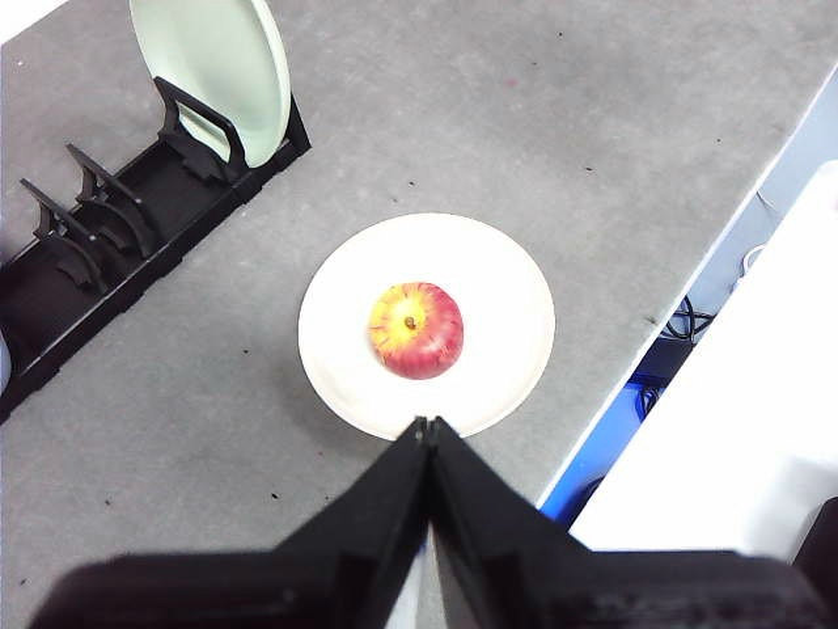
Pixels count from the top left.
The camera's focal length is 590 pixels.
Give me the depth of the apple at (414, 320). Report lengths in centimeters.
around 44.0cm
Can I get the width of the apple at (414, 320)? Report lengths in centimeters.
around 7.2cm
